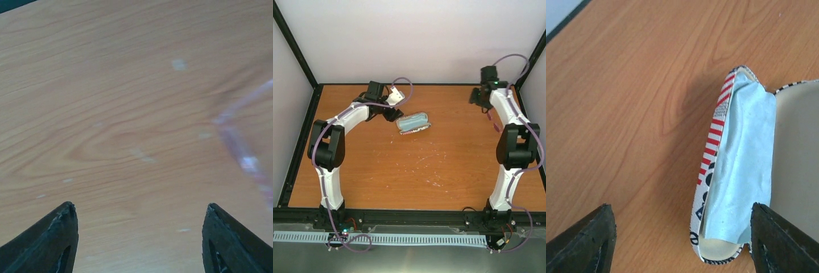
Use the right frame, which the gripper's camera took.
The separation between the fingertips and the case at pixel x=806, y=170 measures 0.124 m.
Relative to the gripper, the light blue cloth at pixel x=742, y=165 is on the right.
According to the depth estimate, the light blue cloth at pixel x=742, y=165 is 0.189 m from the camera.
